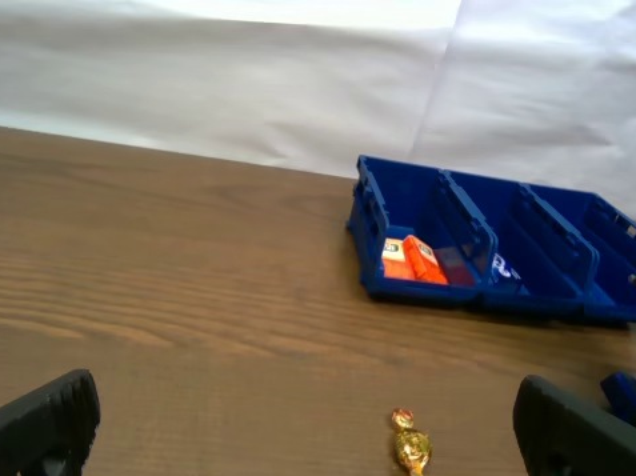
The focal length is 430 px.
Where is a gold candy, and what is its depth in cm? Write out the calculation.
Pixel: (410, 439)
Endpoints: (395, 445), (430, 441)
Apparent span = √((430 − 395)² + (445 − 441)²) = 35 px
True span ≈ 2.2 cm
Distance = focal length × true span ÷ apparent span = 430 × 2.2 ÷ 35 = 27.0 cm
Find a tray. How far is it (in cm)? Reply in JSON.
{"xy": [574, 252], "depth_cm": 40.1}
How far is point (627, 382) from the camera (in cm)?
32.6
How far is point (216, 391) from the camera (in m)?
0.29
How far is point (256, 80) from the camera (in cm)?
54.8
